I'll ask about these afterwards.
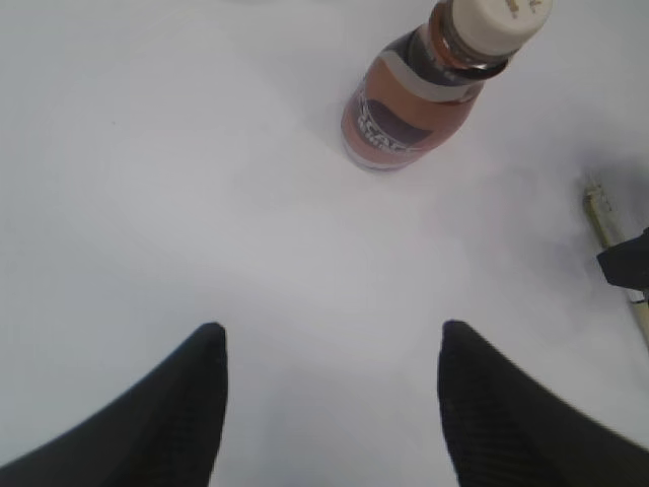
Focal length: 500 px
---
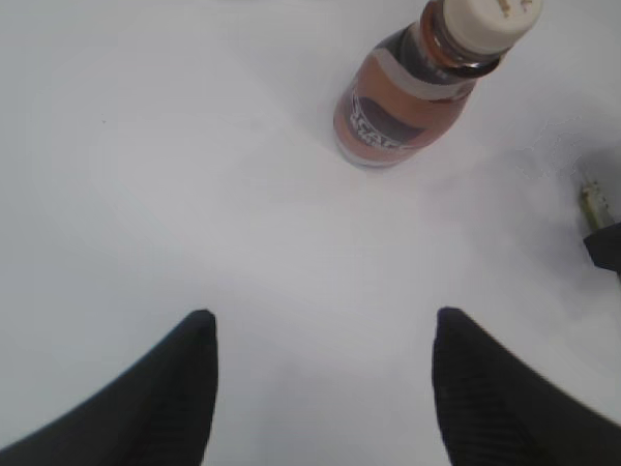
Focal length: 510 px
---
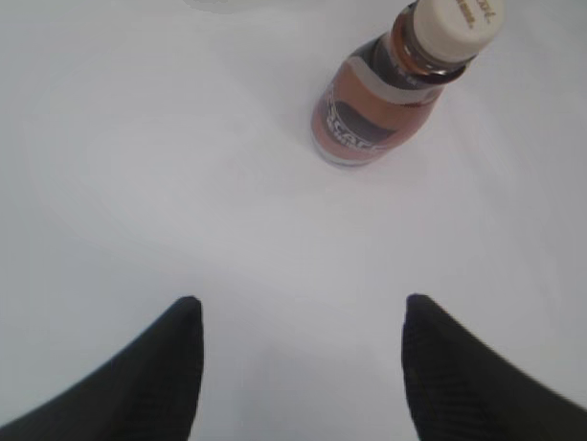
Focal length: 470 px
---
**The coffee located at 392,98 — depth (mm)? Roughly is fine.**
221 mm.

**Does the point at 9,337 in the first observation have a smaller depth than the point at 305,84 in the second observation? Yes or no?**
Yes.

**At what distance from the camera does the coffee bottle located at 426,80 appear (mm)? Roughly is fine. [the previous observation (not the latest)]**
210 mm.

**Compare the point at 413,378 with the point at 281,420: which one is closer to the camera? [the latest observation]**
The point at 413,378.

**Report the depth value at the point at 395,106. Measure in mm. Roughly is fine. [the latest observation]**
226 mm.

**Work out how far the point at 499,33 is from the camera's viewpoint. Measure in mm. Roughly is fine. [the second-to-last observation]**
174 mm.

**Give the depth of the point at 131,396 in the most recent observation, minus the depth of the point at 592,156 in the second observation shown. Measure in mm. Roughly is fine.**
-274 mm.

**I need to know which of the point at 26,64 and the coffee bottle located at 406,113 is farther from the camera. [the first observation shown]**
The point at 26,64.

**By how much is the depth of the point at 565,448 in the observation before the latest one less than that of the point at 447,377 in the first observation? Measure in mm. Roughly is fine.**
45 mm.

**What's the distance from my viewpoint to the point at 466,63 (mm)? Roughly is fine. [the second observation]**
194 mm.

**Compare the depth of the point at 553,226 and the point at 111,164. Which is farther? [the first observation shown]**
The point at 553,226.

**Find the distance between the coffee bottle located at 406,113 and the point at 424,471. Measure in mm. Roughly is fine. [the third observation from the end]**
217 mm.

